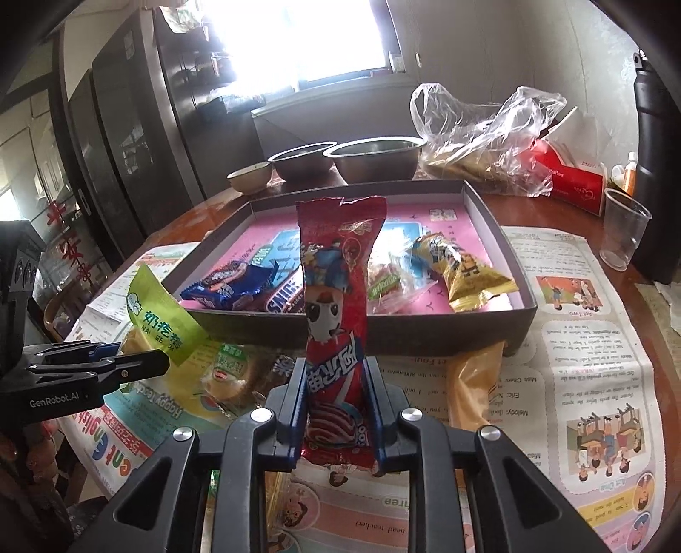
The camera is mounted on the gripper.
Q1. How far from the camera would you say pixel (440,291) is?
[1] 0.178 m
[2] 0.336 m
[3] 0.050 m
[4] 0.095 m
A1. [1] 0.178 m

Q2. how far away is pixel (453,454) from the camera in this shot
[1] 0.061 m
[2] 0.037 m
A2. [1] 0.061 m

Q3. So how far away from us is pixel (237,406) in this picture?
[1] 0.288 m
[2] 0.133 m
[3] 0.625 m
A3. [2] 0.133 m

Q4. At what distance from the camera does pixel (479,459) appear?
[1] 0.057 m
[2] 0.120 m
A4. [1] 0.057 m

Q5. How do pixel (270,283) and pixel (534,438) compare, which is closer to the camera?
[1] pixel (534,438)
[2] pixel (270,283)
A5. [1] pixel (534,438)

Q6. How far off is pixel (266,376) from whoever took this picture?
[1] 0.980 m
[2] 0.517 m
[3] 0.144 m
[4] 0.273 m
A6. [3] 0.144 m

